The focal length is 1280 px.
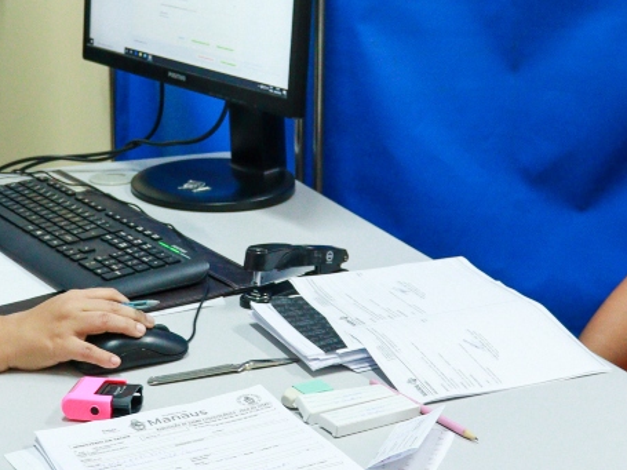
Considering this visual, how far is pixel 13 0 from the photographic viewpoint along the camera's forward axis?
8.66 feet

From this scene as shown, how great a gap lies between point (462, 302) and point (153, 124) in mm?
1166

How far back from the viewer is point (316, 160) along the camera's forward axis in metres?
2.20

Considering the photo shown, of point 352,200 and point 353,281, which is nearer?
point 353,281

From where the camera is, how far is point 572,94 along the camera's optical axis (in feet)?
6.86

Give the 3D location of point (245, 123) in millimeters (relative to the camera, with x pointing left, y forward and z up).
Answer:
(107, 2008, 177)

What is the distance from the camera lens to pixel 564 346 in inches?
54.6

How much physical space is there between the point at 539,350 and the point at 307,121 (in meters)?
0.91

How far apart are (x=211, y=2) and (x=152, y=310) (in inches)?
23.1

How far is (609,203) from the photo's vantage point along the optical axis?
7.10 ft

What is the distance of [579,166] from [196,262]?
81 centimetres

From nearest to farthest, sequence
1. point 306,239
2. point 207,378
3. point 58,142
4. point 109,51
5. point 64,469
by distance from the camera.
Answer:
point 64,469, point 207,378, point 306,239, point 109,51, point 58,142

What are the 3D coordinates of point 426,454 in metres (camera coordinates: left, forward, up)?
(-0.10, 1.16, -0.19)

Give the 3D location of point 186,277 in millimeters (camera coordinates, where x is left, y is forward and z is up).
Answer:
(156, 1572, -51)

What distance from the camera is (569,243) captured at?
2185 mm

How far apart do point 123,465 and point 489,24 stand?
46.5 inches

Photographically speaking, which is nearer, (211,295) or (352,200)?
(211,295)

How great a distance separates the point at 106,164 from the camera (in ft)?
7.29

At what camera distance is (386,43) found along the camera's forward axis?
2.10 metres

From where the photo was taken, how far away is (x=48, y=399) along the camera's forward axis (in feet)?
4.19

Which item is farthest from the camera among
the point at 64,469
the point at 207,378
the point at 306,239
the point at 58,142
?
the point at 58,142

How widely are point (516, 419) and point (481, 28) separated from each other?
983mm

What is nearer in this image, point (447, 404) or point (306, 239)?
point (447, 404)
